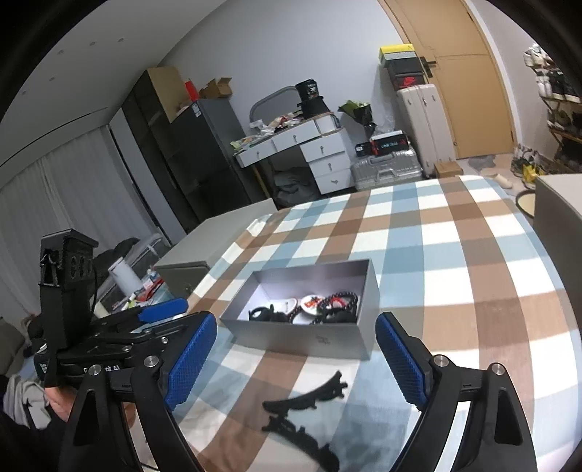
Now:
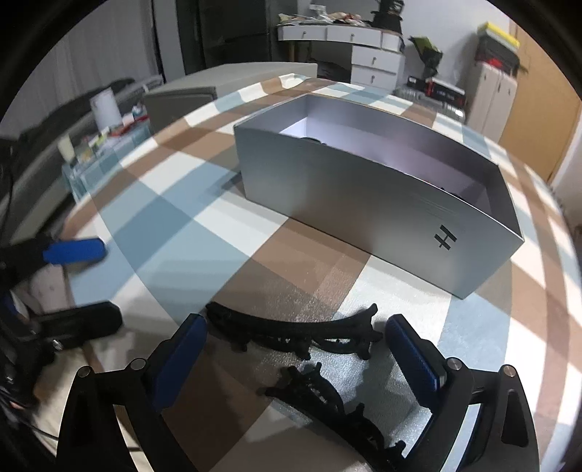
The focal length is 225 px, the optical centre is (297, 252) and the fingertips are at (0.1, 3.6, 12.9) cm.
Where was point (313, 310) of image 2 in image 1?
[281, 393]
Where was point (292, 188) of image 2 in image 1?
[261, 339]
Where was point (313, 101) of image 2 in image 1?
[259, 275]
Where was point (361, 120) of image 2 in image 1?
[291, 275]
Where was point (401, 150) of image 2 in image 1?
[319, 283]
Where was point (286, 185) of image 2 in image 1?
[258, 338]
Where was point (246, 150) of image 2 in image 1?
[232, 328]
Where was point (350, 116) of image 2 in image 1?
[283, 276]
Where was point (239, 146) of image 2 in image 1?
[227, 327]
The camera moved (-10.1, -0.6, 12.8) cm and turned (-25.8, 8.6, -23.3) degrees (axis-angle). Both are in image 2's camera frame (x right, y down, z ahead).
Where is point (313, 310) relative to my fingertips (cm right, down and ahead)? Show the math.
Same point in image 1: (281, 393)
Lens distortion: too large to triangulate
Estimated depth ≈ 12.0 cm
Right of the camera = (x - centre x) * depth / focal length = (313 - 297) * 12.0 / 225 = 0.9 cm
Down from the camera = (y - centre y) * depth / focal length = (310 - 252) * 12.0 / 225 = 3.1 cm
Offset = (right, down, depth) - fingertips = (0.9, 3.1, 12.0) - (0.1, 3.6, 12.9) = (0.8, -0.5, -0.9) cm
Would the fingertips close on that exact spot? yes
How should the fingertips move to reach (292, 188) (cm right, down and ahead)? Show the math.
Same point in image 1: (261, 339)
Lens distortion: too large to triangulate
Estimated depth ≈ 13.7 cm
Right of the camera = (x - centre x) * depth / focal length = (292 - 297) * 13.7 / 225 = -0.3 cm
Down from the camera = (y - centre y) * depth / focal length = (188 - 252) * 13.7 / 225 = -3.9 cm
Offset = (right, down, depth) - fingertips = (-0.3, -3.9, 13.7) - (0.1, 3.6, 12.9) = (-0.4, -7.5, 0.8) cm
Would the fingertips close on that exact spot? no
